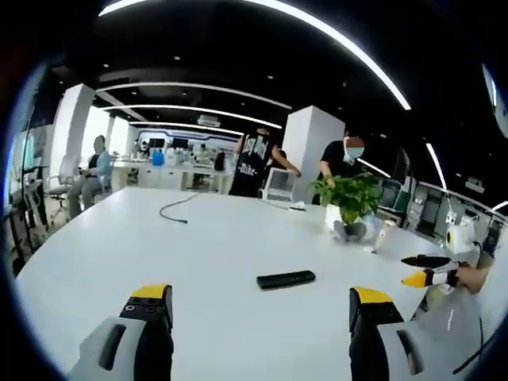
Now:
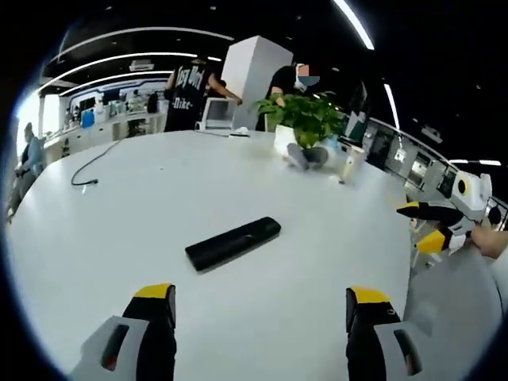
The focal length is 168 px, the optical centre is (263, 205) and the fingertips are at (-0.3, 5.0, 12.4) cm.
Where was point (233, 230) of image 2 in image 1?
[285, 273]
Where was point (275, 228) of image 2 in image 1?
[311, 277]
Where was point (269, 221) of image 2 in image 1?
[308, 273]
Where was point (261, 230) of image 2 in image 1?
[302, 277]
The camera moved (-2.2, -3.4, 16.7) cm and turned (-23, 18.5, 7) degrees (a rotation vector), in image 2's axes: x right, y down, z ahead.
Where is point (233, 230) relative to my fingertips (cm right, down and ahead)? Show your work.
In image 1: (285, 273)
Lens distortion: too large to triangulate
Depth ~ 24.6 cm
Right of the camera = (x - centre x) * depth / focal length = (233 - 263) * 24.6 / 168 = -4.4 cm
Down from the camera = (y - centre y) * depth / focal length = (230 - 205) * 24.6 / 168 = 3.7 cm
From the fingertips = (right, down, depth) - fingertips = (-4.4, 3.7, 24.6) - (-0.3, 5.0, 12.4) = (-4.1, -1.3, 12.2) cm
If I closed now, would that point be between the fingertips? no
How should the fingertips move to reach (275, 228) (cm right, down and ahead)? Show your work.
In image 1: (311, 277)
Lens distortion: too large to triangulate
Depth ~ 27.0 cm
Right of the camera = (x - centre x) * depth / focal length = (275 - 263) * 27.0 / 168 = 1.9 cm
Down from the camera = (y - centre y) * depth / focal length = (228 - 205) * 27.0 / 168 = 3.7 cm
From the fingertips = (right, down, depth) - fingertips = (1.9, 3.7, 27.0) - (-0.3, 5.0, 12.4) = (2.2, -1.3, 14.6) cm
If I closed now, would that point be between the fingertips? no
